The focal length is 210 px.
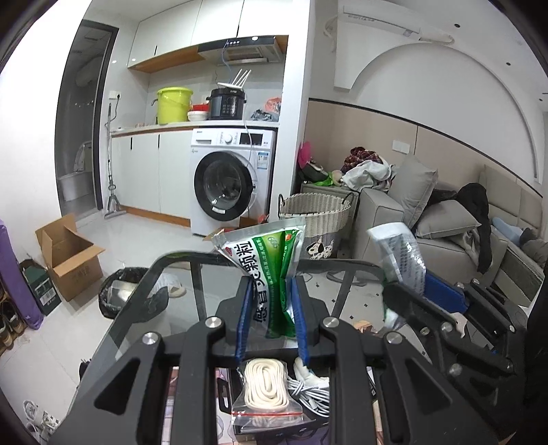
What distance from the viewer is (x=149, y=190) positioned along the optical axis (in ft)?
5.64

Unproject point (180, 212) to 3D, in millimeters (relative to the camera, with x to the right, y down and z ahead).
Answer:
(-805, -131, 1719)

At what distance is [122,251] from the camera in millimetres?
1272

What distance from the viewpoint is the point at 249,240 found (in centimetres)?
12.4

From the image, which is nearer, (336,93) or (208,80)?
(336,93)

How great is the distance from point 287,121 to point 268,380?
1345 millimetres

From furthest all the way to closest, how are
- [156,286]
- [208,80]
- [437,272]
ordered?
[208,80] → [437,272] → [156,286]

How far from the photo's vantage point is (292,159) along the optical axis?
51.85 inches

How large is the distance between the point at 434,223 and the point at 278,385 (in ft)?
4.59

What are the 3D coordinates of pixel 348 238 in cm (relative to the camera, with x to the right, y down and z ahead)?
(59.0, 8.7, 156.6)

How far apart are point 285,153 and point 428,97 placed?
5.192 ft

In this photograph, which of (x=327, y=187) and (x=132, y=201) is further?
(x=132, y=201)

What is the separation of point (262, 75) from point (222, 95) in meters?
0.64

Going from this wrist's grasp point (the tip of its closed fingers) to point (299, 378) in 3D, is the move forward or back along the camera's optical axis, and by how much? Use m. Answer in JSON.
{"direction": "forward", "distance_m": 0.095}

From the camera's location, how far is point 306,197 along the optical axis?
1.43 m

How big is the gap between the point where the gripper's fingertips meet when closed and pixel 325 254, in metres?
1.17

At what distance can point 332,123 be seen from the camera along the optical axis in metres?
1.64

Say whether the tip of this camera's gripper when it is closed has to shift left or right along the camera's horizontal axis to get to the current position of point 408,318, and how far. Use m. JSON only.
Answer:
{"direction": "right", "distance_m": 0.080}

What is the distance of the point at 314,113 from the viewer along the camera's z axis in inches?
64.55

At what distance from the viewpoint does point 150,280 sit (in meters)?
0.46

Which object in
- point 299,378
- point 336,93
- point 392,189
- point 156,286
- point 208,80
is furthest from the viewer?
point 208,80

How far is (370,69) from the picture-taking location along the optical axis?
1.35 m

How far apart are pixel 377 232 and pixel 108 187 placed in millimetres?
2494

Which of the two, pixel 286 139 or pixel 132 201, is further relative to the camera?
pixel 132 201

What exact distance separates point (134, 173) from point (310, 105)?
1783mm

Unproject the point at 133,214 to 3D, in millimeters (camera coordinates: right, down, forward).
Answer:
(-1493, -145, 1894)

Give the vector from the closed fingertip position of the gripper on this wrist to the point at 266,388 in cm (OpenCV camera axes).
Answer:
(-0.7, 15.3, 6.3)
